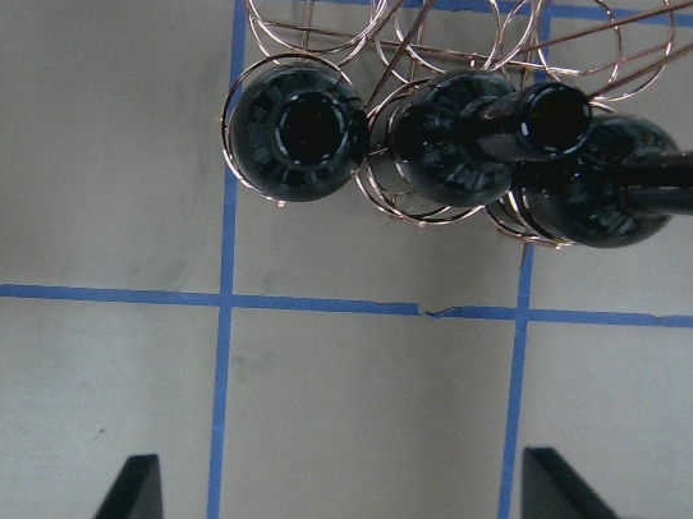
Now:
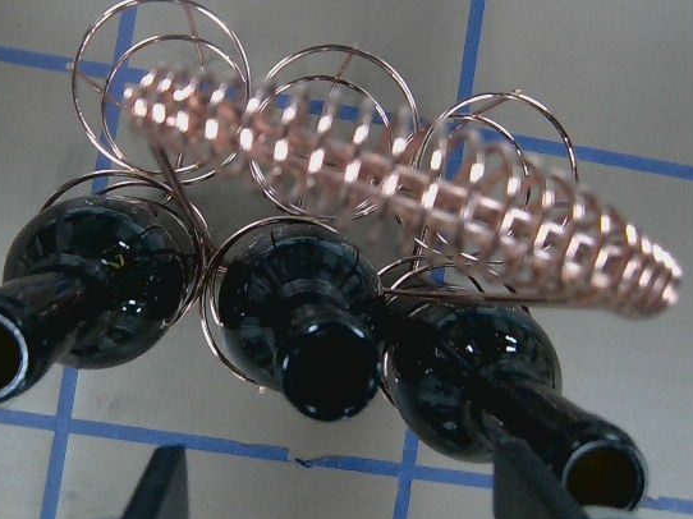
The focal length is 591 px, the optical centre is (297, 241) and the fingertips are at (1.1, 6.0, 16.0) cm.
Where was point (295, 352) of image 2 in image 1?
[535, 116]
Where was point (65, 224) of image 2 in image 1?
[271, 88]
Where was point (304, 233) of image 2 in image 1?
[459, 75]
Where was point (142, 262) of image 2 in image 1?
[341, 107]
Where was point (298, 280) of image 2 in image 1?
[469, 103]
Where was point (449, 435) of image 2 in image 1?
[593, 225]
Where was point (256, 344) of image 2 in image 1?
[437, 166]
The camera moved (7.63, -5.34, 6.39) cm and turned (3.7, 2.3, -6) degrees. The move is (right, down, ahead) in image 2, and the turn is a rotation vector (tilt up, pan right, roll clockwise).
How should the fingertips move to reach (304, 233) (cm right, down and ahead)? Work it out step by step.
In image 1: (459, 75)
Lens distortion: small
Corrected for the turn = (459, 75) rotated by (-3.7, -2.3, 6) degrees = (446, 133)
Parallax in x = 446 − 304 = 142 px
Pixels from centre = 446 − 297 = 149 px
Depth = (focal length × move right − pixels from centre × move ahead) ÷ parallax = (591 × 7.63 − 149 × 6.39) ÷ 142 = (4509.33 − 952.11) ÷ 142 = 3557.22 ÷ 142 = 25.1 cm
Right of the camera = (x − centre x) × depth ÷ focal length = (304 − 297) × 25.1 ÷ 591 = 0.3 cm
Down from the camera = (y − centre y) × depth ÷ focal length = (233 − 241) × 25.1 ÷ 591 = -0.3 cm
From the fingertips = (right, down, depth) − fingertips = (0.3, -0.3, 25.1) − (1.1, 6.0, 16.0) = (-0.8, -6.3, 9.1) cm
Would the fingertips close on that exact spot? no
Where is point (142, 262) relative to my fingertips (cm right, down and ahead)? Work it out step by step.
In image 1: (341, 107)
Lens distortion: small
Corrected for the turn = (341, 107) rotated by (-3.7, -2.3, 6) degrees = (328, 151)
Parallax in x = 328 − 142 = 186 px
Pixels from centre = 328 − 297 = 31 px
Depth = (focal length × move right − pixels from centre × move ahead) ÷ parallax = (591 × 7.63 − 31 × 6.39) ÷ 186 = (4509.33 − 198.09) ÷ 186 = 4311.24 ÷ 186 = 23.2 cm
Right of the camera = (x − centre x) × depth ÷ focal length = (142 − 297) × 23.2 ÷ 591 = -6.1 cm
Down from the camera = (y − centre y) × depth ÷ focal length = (262 − 241) × 23.2 ÷ 591 = 0.8 cm
From the fingertips = (right, down, depth) − fingertips = (-6.1, 0.8, 23.2) − (1.1, 6.0, 16.0) = (-7.2, -5.2, 7.2) cm
Would the fingertips close on that exact spot? no
